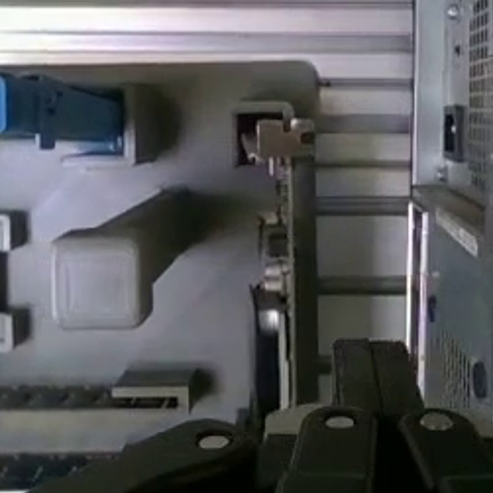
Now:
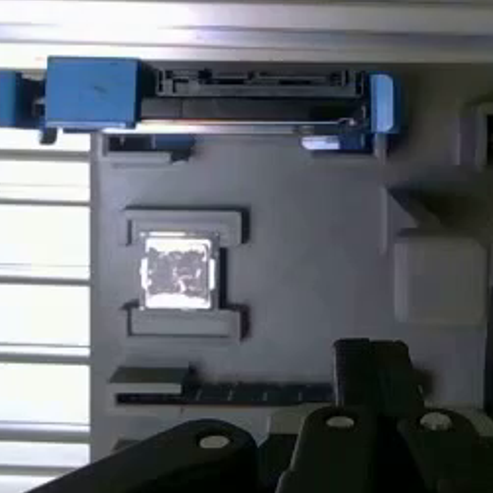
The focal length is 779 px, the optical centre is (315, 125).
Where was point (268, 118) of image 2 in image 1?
out of view
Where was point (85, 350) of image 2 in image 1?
out of view
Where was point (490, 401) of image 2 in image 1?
[249, 400]
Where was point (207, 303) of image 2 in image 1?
out of view
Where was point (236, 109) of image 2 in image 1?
out of view
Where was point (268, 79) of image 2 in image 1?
out of view
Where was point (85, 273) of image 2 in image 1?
out of view
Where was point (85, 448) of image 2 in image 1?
out of view
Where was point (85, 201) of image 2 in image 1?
out of view
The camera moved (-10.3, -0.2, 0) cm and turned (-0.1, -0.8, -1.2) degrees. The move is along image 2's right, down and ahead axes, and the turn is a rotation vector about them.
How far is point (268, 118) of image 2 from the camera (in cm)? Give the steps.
Match in image 1: out of view, so can't triangulate
Estimated depth ~ 22.5 cm
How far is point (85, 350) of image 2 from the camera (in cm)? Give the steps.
Match in image 1: out of view, so can't triangulate
Estimated depth ~ 38.1 cm
